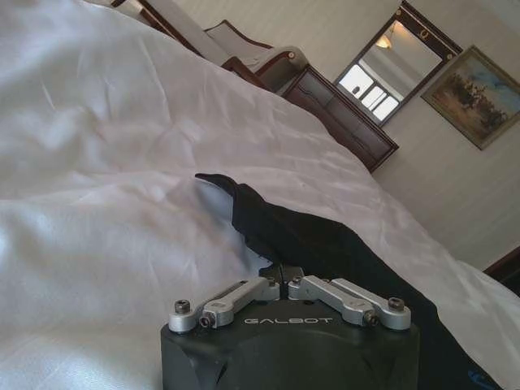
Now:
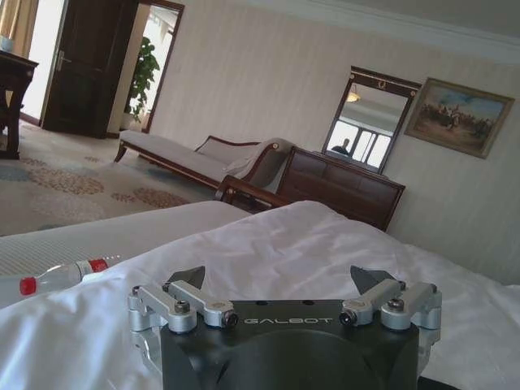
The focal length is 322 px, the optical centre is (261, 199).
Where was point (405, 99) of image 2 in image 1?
[439, 60]
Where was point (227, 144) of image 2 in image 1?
[240, 36]
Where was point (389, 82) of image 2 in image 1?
[432, 34]
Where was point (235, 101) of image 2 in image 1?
out of view
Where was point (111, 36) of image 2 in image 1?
out of view
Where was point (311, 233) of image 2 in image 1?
[309, 133]
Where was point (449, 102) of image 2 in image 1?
[479, 81]
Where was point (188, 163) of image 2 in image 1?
[193, 39]
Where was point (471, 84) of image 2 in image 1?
[509, 69]
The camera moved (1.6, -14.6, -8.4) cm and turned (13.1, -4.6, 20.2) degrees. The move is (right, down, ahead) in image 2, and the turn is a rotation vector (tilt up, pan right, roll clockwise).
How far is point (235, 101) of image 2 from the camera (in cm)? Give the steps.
Same point in image 1: out of view, so can't triangulate
Depth by eye ≈ 393.2 cm
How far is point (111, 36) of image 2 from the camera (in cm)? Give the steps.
Same point in image 1: out of view, so can't triangulate
Depth by eye ≈ 420.8 cm
